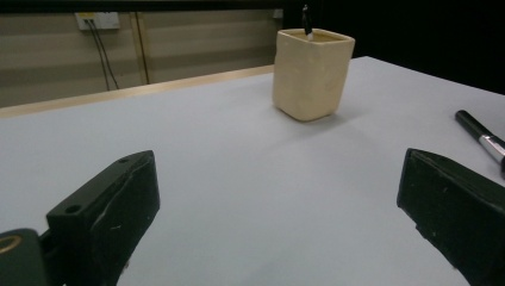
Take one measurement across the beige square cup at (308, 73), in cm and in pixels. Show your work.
Physical span: about 9.8 cm
Edges: (274, 67), (344, 81)
Apparent span = sqrt((344 - 274)^2 + (81 - 67)^2) = 71 px
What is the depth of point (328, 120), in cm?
37.2
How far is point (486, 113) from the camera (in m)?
0.421
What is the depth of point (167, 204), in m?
0.226
